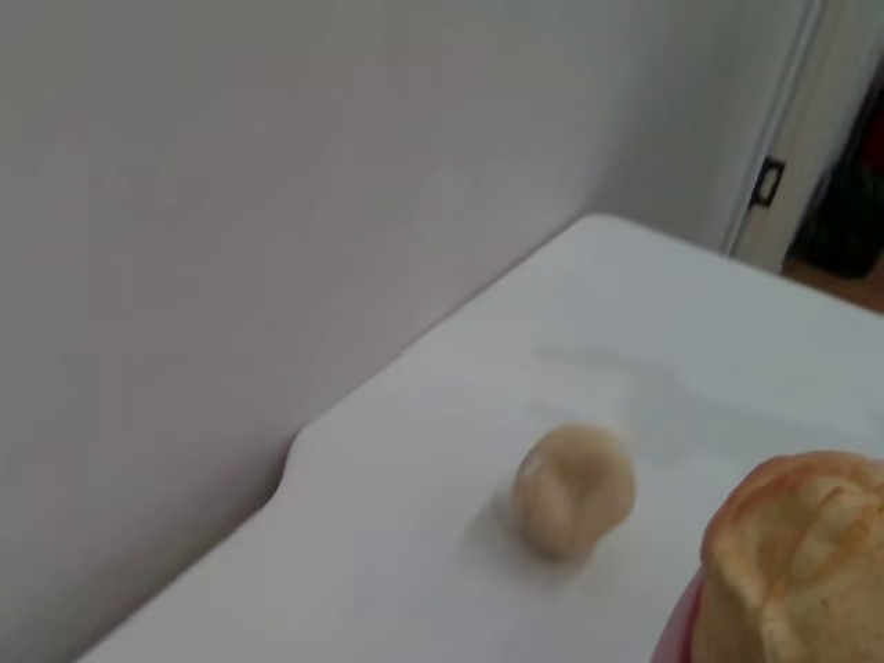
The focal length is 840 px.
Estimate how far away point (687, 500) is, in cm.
45.0
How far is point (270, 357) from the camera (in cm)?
41.9
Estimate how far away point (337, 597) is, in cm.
38.2
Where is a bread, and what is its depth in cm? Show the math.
Position in the image: (575, 479)
Edges: (524, 534), (619, 443)
Apparent size = √((619 − 524)² + (534 − 443)²) = 132 px
True size ≈ 6.3 cm
Depth = focal length × true size ÷ apparent size = 840 × 6.3 ÷ 132 = 40.1 cm
